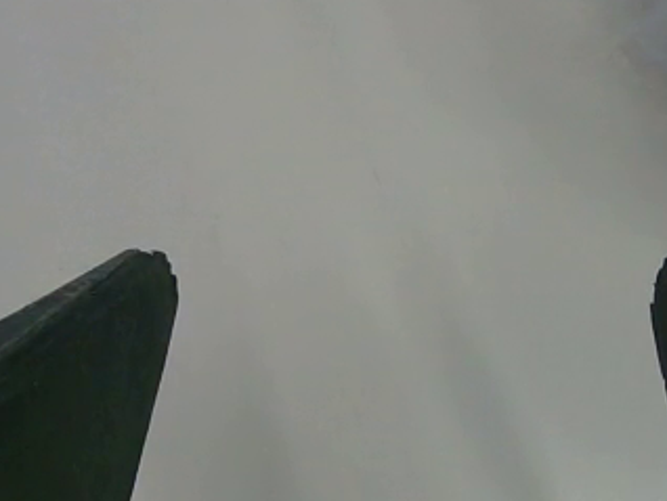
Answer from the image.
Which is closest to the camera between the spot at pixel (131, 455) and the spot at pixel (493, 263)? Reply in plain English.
Depth-wise, of the spot at pixel (131, 455) and the spot at pixel (493, 263), the nearer is the spot at pixel (131, 455).

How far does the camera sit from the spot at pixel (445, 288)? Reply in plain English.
The range from the camera to the spot at pixel (445, 288) is 387 millimetres.

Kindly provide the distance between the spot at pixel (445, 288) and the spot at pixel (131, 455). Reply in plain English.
The direct distance between the spot at pixel (445, 288) and the spot at pixel (131, 455) works out to 263 millimetres.

